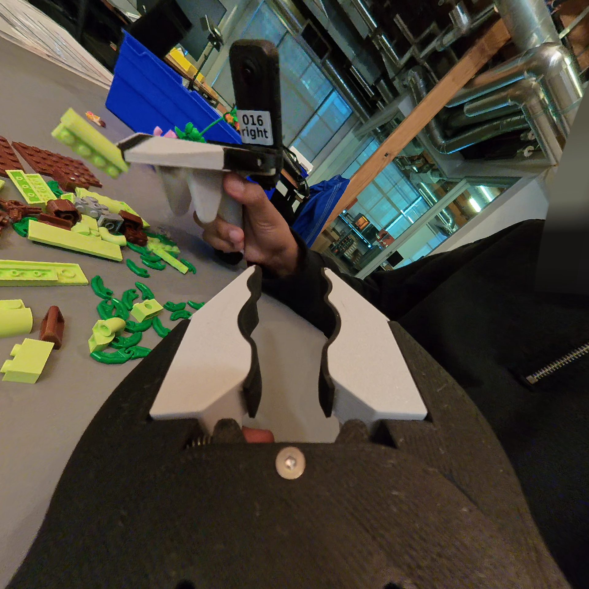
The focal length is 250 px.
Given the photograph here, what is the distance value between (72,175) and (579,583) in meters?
0.442

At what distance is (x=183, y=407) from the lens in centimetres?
6.4

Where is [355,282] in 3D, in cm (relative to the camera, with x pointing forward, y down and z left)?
(41.2, -2.0, -10.2)

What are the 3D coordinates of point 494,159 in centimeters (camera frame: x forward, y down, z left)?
(320.4, -175.2, -258.7)

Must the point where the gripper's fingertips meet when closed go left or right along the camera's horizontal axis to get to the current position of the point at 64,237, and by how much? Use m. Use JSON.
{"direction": "left", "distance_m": 0.147}

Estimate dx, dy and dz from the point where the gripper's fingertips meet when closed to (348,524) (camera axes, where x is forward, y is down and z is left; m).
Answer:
(-0.110, 0.054, -0.009)

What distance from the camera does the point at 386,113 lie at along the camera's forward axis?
4.003 meters

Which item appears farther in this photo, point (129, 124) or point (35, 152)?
point (129, 124)

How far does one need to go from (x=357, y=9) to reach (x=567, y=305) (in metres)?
5.076

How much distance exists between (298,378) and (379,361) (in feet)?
0.599

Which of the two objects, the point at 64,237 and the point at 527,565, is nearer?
the point at 527,565

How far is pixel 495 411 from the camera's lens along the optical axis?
210 millimetres

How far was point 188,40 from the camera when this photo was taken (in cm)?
392.0

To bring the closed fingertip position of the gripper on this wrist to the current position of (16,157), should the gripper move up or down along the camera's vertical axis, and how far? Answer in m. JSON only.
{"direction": "up", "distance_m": 0.086}

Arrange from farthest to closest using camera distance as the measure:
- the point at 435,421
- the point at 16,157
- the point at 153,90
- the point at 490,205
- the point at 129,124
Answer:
the point at 490,205 > the point at 129,124 > the point at 153,90 > the point at 16,157 > the point at 435,421

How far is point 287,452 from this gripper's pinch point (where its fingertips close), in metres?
0.111

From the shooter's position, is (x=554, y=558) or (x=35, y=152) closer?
(x=554, y=558)

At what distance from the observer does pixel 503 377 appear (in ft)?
0.728

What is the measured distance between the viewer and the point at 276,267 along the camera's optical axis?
1.043ft

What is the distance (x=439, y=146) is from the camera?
346.3cm

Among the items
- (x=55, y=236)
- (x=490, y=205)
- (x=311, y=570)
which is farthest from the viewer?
(x=490, y=205)

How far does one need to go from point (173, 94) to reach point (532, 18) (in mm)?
2926

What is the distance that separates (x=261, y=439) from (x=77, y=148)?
194 mm

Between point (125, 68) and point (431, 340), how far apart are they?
55.9 cm

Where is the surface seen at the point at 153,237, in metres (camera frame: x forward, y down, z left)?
(0.233, -0.054, 0.133)

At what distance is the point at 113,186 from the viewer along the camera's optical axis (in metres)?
0.248

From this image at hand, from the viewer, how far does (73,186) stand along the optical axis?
0.650 ft
